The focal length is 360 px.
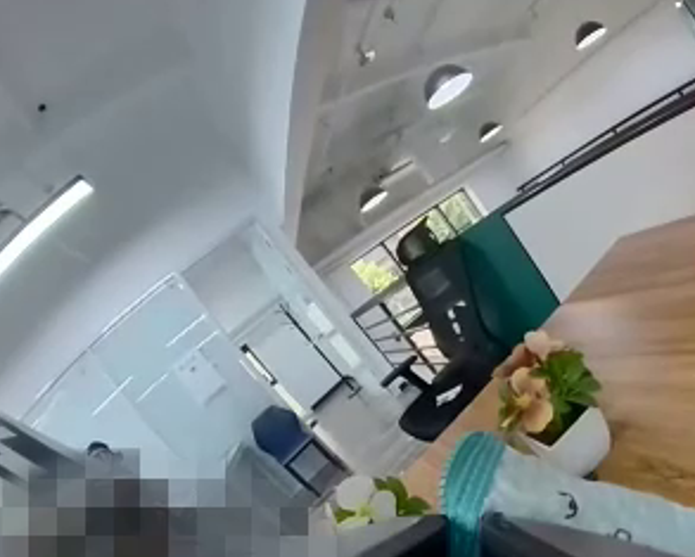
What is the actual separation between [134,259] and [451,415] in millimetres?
3316

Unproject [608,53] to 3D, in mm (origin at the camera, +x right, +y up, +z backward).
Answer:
(3588, 3654, -4139)

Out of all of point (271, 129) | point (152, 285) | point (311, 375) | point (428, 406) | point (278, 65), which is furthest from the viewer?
point (311, 375)

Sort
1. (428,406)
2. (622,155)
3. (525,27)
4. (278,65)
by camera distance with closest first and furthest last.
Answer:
(622,155), (428,406), (278,65), (525,27)

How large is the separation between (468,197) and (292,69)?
4831 millimetres

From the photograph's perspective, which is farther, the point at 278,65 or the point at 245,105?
the point at 245,105

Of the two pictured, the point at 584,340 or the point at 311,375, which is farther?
the point at 311,375

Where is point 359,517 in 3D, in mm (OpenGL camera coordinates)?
(-1, -199, -266)

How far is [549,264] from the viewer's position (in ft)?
3.38

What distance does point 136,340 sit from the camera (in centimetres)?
335.3

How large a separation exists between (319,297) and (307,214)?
2.09 metres

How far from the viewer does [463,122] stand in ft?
20.28

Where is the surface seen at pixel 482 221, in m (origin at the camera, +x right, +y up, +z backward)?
(0.482, 0.221, -1.255)

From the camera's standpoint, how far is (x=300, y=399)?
399.9 cm

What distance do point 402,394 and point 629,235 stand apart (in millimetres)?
3143

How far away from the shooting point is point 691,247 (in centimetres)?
44.9

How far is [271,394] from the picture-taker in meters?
3.42

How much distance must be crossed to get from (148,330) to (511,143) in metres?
6.62

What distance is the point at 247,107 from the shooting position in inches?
107.07

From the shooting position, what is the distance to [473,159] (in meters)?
6.18

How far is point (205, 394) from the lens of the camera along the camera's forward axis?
10.882 ft

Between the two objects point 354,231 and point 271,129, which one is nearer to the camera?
point 271,129

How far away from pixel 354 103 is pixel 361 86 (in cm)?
23.2
